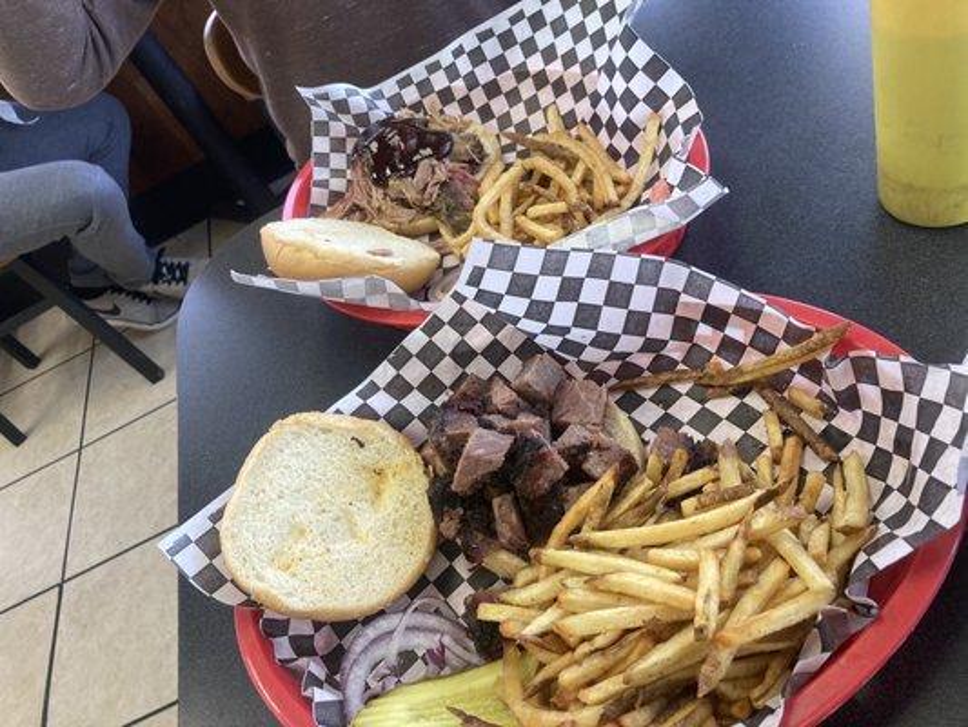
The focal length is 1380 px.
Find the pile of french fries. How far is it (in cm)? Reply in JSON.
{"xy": [680, 589], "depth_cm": 55.5}
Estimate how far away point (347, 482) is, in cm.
69.5
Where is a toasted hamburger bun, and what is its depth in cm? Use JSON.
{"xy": [329, 518], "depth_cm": 68.7}
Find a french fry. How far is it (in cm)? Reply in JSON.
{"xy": [671, 527], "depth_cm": 58.4}
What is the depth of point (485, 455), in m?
0.634
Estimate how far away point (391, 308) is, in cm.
76.1
